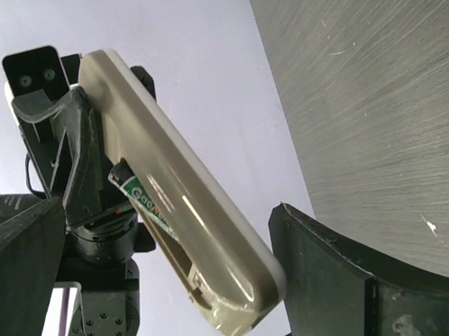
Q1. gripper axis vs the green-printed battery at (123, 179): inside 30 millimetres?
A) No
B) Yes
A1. B

